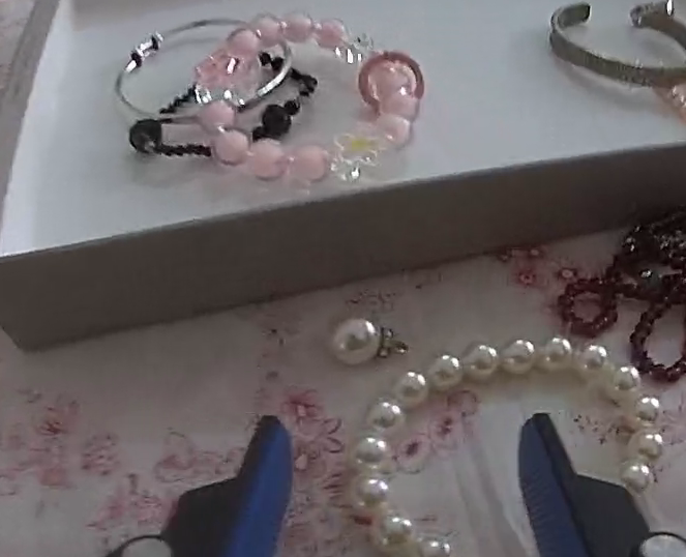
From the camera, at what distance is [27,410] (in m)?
0.148

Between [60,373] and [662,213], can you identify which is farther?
[662,213]

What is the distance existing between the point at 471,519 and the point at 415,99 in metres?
0.136

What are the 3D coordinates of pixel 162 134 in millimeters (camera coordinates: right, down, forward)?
(-63, -49, 210)

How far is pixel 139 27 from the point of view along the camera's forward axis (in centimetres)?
26.3

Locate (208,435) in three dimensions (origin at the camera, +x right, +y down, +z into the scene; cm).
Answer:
(-3.2, 3.6, 14.4)

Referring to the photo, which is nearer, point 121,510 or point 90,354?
point 121,510

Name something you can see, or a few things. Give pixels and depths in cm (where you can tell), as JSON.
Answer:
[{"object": "tray", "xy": [408, 254], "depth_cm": 16.6}, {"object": "white pearl bracelet", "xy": [494, 463]}, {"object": "dark red bead strand", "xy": [675, 282]}]

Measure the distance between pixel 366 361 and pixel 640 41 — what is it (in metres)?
0.212

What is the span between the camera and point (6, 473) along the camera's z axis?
0.136m

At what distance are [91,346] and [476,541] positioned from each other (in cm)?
10.8

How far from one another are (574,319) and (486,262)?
0.098 ft

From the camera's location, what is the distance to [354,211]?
0.484ft

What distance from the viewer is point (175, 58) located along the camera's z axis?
0.801 ft

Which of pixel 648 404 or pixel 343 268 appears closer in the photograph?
pixel 648 404

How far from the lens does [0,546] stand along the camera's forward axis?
0.124 meters

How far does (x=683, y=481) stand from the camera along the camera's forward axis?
0.131 meters

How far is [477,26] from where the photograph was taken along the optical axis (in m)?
0.260
